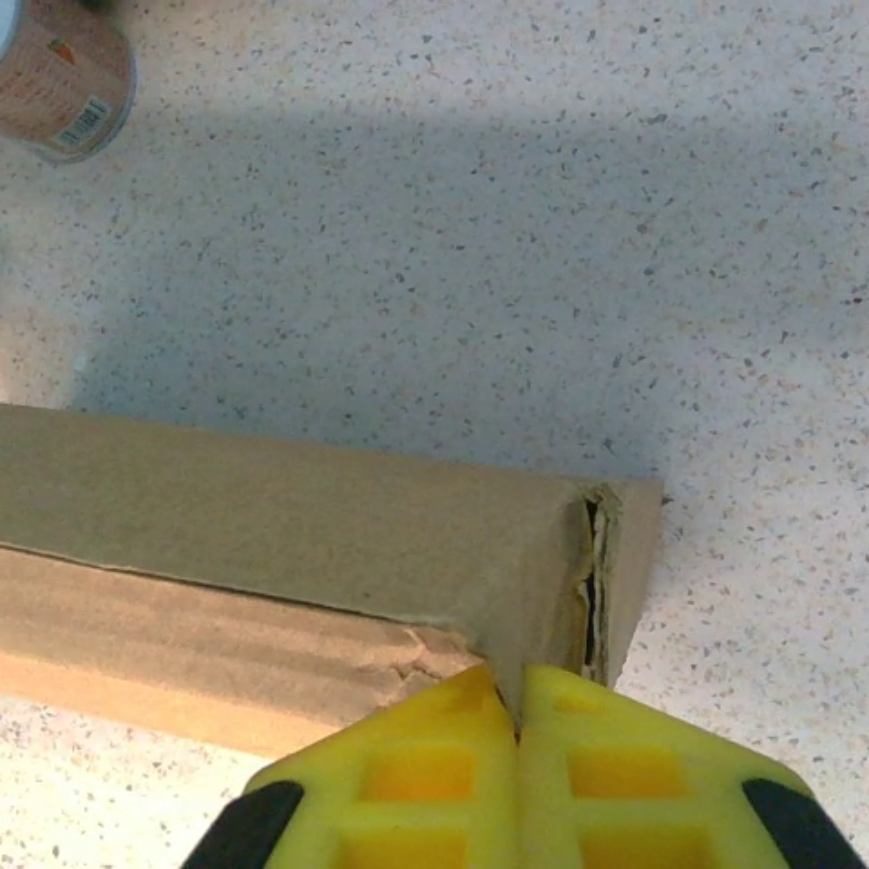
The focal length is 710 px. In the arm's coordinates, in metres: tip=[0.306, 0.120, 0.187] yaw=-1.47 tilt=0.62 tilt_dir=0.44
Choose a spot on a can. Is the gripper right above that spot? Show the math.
Can: at (38, 71)
Where the gripper would land: (630, 590)
Gap right in the picture ≈ -0.236 m
Gap up in the picture ≈ 0.218 m
Picture right, in the arm's axes = (cos(yaw), sin(yaw)) = (cos(-1.47), sin(-1.47)) = (0.101, -0.995)
Picture up, in the arm's axes = (-sin(yaw), cos(yaw)) = (0.995, 0.101)
Move = gap right × picture right + gap up × picture up = -0.236 × (0.101, -0.995) + 0.218 × (0.995, 0.101) = (0.193, 0.257) m
New position = tip + move = (0.306, 0.120) + (0.193, 0.257) = (0.499, 0.377) m
Distance to move = √(0.193² + 0.257²) = 0.321 m
Lined up (within 0.02 m)? 0.321 ≥ 0.02, so no
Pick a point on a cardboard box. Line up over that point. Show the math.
Cardboard box: at (227, 589)
Where the gripper would land: (630, 590)
Gap right in the picture ≈ -0.050 m
Gap up in the picture ≈ 0.014 m
Picture right, in the arm's axes = (cos(yaw), sin(yaw)) = (cos(-1.47), sin(-1.47)) = (0.101, -0.995)
Picture up, in the arm's axes = (-sin(yaw), cos(yaw)) = (0.995, 0.101)
Move = gap right × picture right + gap up × picture up = -0.050 × (0.101, -0.995) + 0.014 × (0.995, 0.101) = (0.009, 0.051) m
New position = tip + move = (0.306, 0.120) + (0.009, 0.051) = (0.315, 0.171) m
Distance to move = √(0.009² + 0.051²) = 0.052 m
Lined up before moving (within 0.02 m)? 0.052 ≥ 0.02, so no
